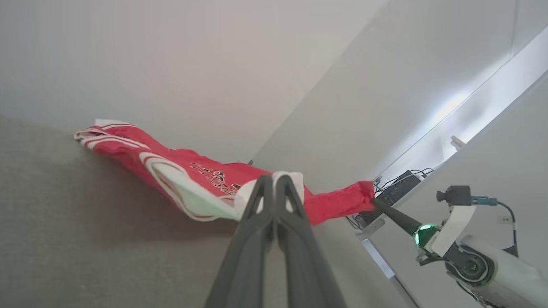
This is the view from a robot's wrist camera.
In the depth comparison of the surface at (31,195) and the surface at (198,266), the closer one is the surface at (31,195).
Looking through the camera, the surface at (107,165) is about 0.28 metres away.
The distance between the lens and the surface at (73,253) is 0.18 metres.
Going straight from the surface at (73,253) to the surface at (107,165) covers 0.12 metres.
